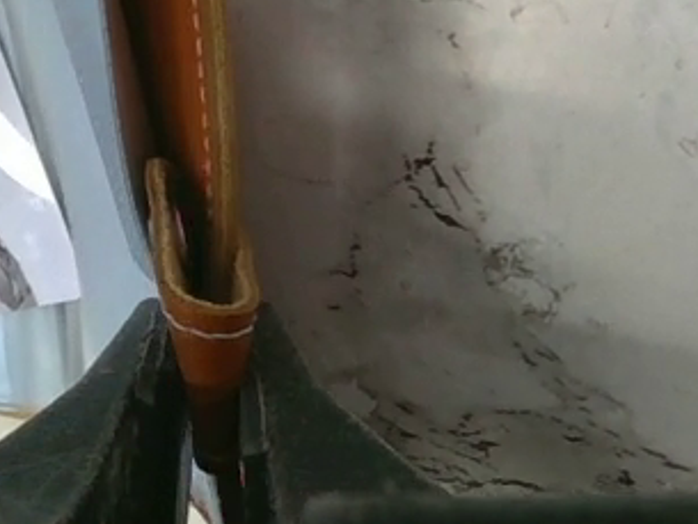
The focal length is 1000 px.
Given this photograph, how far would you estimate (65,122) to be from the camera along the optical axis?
0.530ft

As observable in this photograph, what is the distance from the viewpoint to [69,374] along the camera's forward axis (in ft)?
0.62

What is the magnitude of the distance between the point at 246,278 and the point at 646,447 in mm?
61

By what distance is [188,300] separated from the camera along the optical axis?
0.373ft

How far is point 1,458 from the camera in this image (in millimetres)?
86

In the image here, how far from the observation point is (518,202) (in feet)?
0.45

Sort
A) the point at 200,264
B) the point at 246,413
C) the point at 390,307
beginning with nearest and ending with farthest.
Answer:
1. the point at 246,413
2. the point at 200,264
3. the point at 390,307

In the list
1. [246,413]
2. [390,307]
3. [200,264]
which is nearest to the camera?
[246,413]

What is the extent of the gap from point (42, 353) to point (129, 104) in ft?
0.22

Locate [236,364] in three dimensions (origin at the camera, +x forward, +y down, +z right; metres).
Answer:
(0.119, 0.012, -0.014)

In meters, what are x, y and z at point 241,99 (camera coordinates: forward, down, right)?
(0.154, -0.026, -0.017)

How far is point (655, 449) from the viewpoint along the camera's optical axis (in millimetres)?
141

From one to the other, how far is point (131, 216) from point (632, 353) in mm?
77

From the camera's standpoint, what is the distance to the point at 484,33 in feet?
0.43

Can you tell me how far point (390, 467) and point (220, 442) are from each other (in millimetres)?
46

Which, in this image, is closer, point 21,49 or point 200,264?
point 200,264

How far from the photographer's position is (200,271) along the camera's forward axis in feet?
0.43

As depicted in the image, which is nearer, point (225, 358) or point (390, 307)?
point (225, 358)

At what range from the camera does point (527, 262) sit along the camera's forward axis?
14.0 centimetres

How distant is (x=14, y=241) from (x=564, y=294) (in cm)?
10.0

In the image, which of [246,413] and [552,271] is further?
[552,271]

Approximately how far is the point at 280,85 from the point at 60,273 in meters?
0.06

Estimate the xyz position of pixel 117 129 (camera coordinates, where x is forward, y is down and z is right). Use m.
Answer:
(0.147, -0.020, -0.035)
